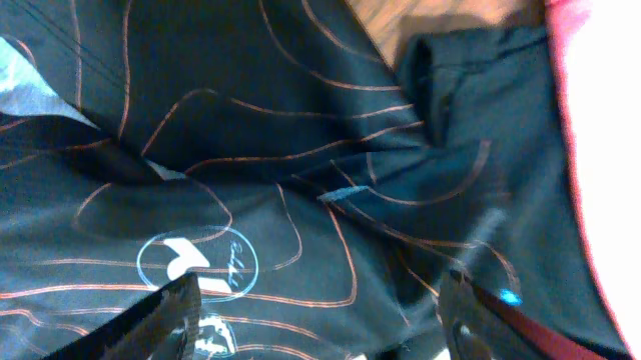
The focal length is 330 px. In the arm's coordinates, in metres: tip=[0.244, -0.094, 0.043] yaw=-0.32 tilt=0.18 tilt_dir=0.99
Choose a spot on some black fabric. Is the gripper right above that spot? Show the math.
Black fabric: at (346, 188)
Going straight down, the gripper lands at: (312, 227)
Offset right in the picture ≈ 0.014 m
Offset up in the picture ≈ 0.019 m
Picture right, in the arm's axes = (cos(yaw), sin(yaw)) = (cos(-0.32), sin(-0.32)) = (0.949, -0.315)
Picture up, in the arm's axes = (-sin(yaw), cos(yaw)) = (0.315, 0.949)
Move = offset right · picture right + offset up · picture up = 0.014 · (0.949, -0.315) + 0.019 · (0.315, 0.949) = (0.019, 0.014) m
New position = tip + move = (0.244, -0.094) + (0.019, 0.014) = (0.263, -0.080) m
Length of the move = √(0.019² + 0.014²) = 0.024 m
Lined up (within 0.02 m)? 0.024 ≥ 0.02, so no
